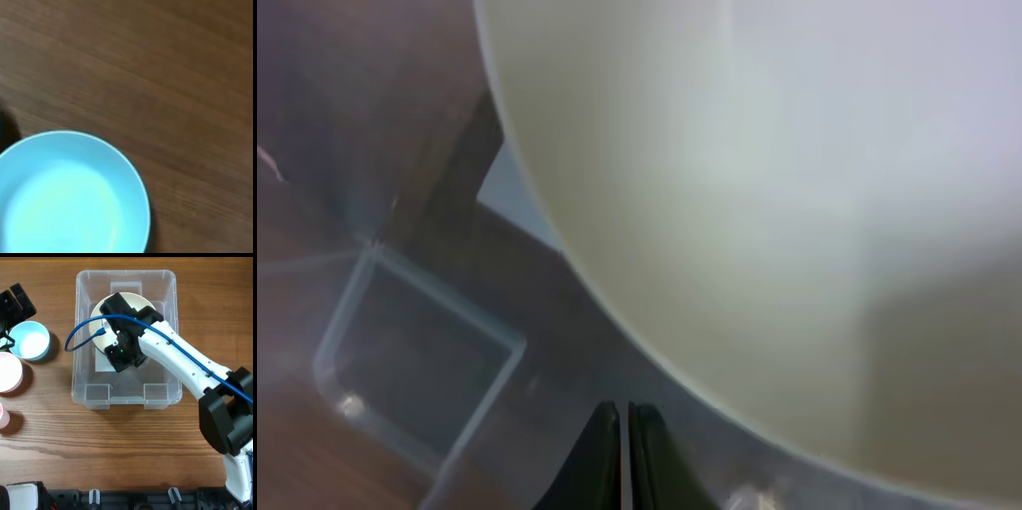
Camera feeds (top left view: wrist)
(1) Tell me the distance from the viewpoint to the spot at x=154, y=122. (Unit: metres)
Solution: About 0.390 metres
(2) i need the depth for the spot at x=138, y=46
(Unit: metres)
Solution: About 0.408 metres
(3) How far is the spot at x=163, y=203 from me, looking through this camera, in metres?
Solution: About 0.372 metres
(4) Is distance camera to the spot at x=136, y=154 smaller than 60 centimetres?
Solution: Yes
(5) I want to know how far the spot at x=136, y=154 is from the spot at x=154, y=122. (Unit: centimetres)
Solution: About 3.3 centimetres
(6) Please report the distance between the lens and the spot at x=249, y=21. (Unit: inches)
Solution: About 17.3 inches
